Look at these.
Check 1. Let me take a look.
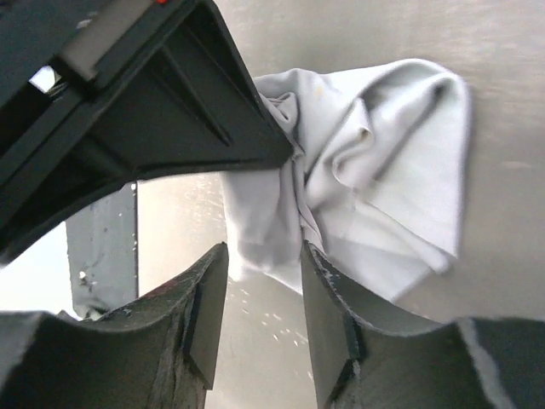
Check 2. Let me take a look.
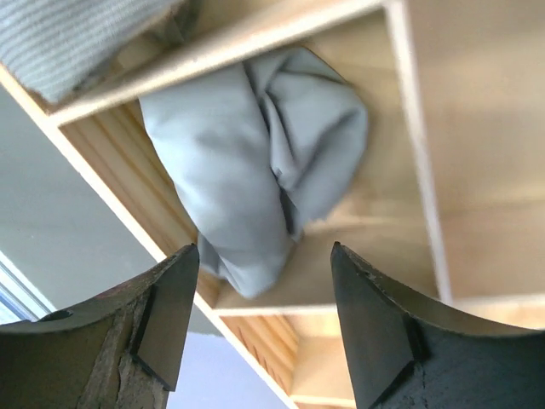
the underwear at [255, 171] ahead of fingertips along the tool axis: 17 mm
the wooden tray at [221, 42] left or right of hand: left
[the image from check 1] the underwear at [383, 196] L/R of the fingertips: right
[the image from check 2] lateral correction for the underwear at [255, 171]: 3 mm to the left
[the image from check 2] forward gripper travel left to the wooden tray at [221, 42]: 13 mm
